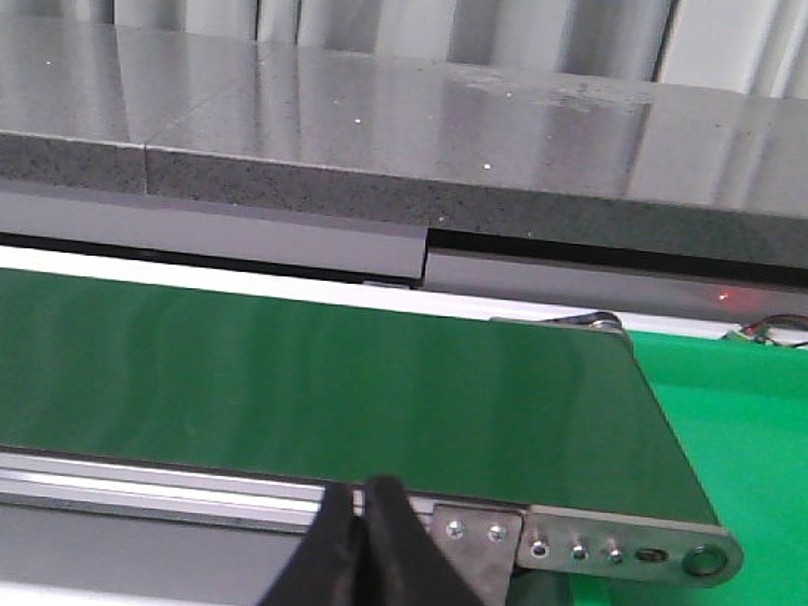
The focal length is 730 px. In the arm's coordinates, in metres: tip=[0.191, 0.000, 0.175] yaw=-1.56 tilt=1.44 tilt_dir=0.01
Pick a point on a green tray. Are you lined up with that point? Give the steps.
Green tray: at (761, 445)
Going straight down, the gripper lands: below the picture
Error right in the picture ≈ 0.246 m
Error up in the picture ≈ 0.274 m
Picture right, in the arm's axes = (cos(yaw), sin(yaw)) = (cos(-1.56), sin(-1.56)) = (0.011, -1.000)
Picture up, in the arm's axes = (-sin(yaw), cos(yaw)) = (1.000, 0.011)
Move = error right × picture right + error up × picture up = 0.246 × (0.011, -1.000) + 0.274 × (1.000, 0.011) = (0.277, -0.243) m
Target = tip + move = (0.191, 0.000) + (0.277, -0.243) = (0.468, -0.243) m
Distance to move = √(0.277² + (-0.243)²) = 0.368 m
Lined up (within 0.02 m)? 0.368 ≥ 0.02, so no
